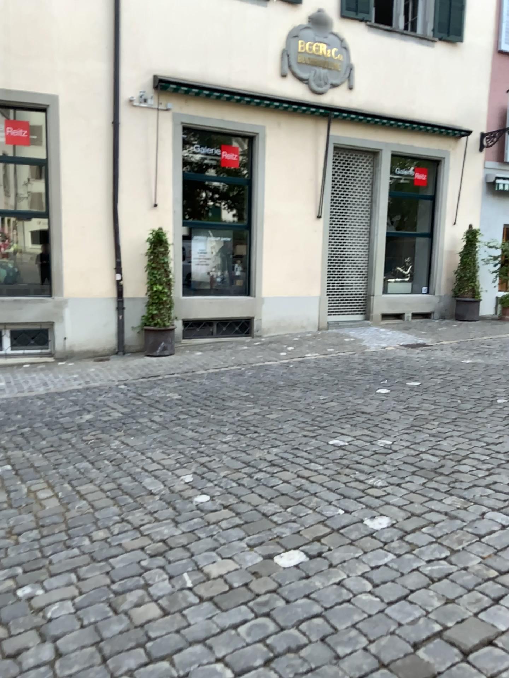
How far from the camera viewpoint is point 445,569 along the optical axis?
251 centimetres

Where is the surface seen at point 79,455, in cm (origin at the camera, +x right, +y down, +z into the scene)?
(-142, 96, 453)

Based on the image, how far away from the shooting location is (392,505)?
3.20m

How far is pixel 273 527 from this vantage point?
303 centimetres

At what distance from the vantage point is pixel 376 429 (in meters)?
4.75

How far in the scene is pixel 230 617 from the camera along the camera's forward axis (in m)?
2.26

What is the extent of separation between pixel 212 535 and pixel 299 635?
0.96 metres

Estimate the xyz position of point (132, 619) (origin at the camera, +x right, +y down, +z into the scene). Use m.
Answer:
(-0.50, 1.15, 2.29)

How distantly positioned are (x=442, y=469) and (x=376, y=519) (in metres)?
0.93

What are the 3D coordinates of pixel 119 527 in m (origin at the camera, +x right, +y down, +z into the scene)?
(-0.77, 1.08, 3.17)

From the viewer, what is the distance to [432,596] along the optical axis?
2.32 metres

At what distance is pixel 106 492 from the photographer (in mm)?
3711

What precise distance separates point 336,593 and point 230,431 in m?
2.65

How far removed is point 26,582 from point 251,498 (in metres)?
1.35

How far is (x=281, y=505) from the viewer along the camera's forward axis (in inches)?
130

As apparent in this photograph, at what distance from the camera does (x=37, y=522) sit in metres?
3.31
